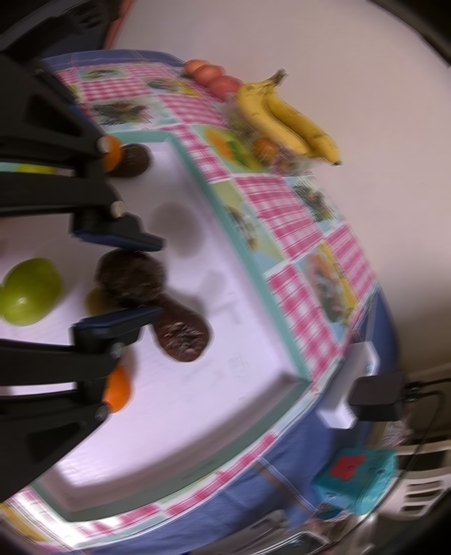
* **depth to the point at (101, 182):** 63 mm
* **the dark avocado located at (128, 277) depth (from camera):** 97 mm
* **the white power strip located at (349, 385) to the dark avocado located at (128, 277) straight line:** 241 mm
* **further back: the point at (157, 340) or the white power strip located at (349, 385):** the white power strip located at (349, 385)
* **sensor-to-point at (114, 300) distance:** 100 mm
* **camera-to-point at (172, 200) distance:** 193 mm
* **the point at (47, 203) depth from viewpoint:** 43 mm
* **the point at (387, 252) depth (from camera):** 313 mm
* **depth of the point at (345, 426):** 158 mm
